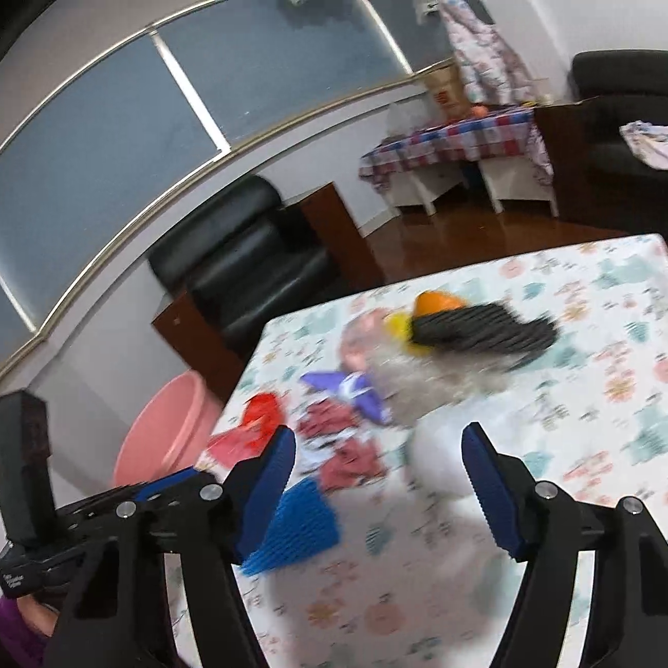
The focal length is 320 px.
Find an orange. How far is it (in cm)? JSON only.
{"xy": [434, 300], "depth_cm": 28.4}
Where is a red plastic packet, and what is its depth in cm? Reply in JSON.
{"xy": [243, 441], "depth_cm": 29.0}
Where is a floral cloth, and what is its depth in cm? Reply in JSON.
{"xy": [634, 400], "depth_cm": 15.4}
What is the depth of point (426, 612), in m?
0.13
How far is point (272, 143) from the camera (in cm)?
149.9
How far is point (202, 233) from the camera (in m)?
1.35
